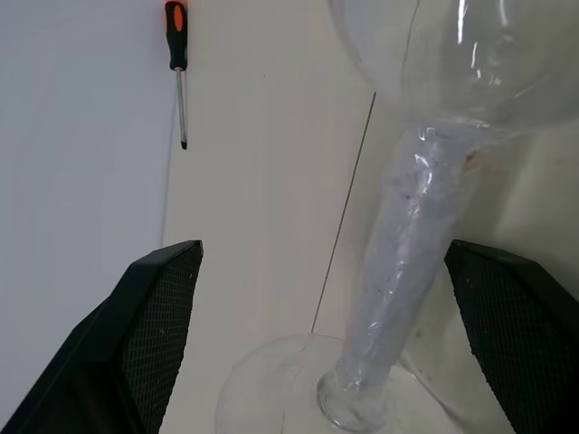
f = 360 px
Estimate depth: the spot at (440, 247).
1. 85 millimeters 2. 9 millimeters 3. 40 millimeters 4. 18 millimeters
1
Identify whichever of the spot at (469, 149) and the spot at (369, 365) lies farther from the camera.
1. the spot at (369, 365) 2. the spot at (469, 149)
1
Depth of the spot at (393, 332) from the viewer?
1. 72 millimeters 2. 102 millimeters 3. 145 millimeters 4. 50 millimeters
2
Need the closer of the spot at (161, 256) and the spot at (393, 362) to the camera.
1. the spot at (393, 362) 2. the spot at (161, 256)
2
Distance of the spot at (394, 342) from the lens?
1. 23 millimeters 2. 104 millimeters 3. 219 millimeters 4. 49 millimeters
2
